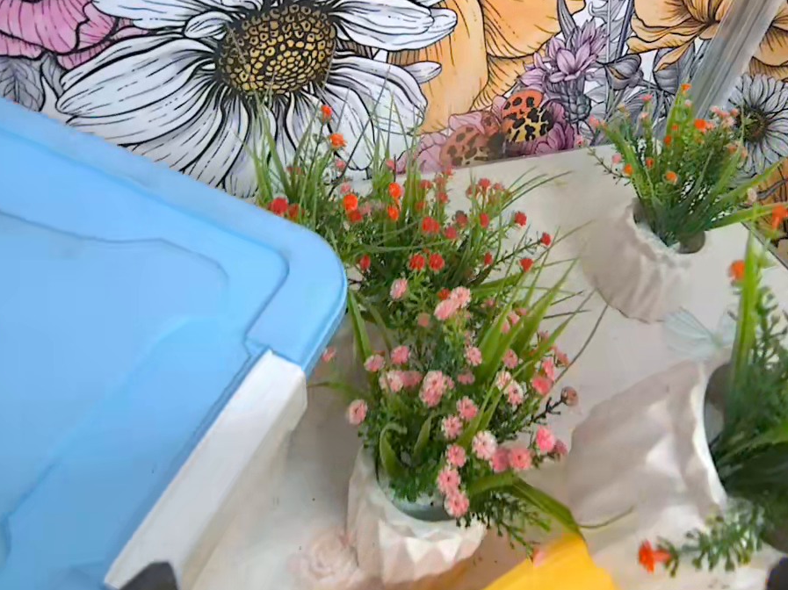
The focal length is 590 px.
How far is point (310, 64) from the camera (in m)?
0.54
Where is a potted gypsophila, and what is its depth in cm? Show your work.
Position in the image: (683, 161)
Opposite edges: (588, 274), (734, 114)
Size in pixels = √((734 - 588)² + (274 - 114)²) = 217 px
Actual size ≈ 19.8 cm
Distance = focal length · actual size / size in pixels = 590 · 19.8 / 217 = 53.8 cm
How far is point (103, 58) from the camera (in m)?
0.46
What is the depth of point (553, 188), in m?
0.70
